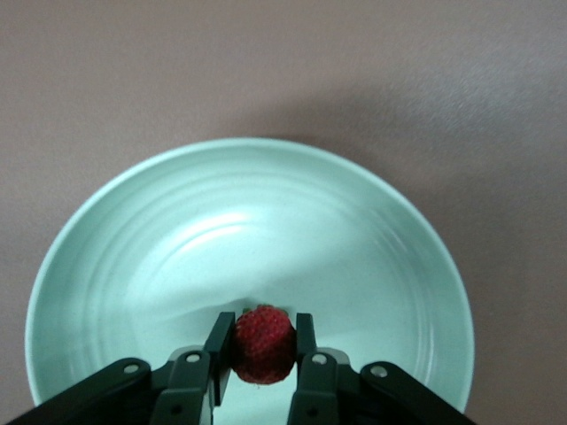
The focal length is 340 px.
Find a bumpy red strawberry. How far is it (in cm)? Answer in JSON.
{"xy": [263, 343], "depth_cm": 13.9}
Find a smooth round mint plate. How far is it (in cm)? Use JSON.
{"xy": [116, 266], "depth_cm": 16.1}
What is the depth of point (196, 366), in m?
0.113
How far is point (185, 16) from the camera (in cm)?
15.4
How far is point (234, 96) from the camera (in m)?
0.159
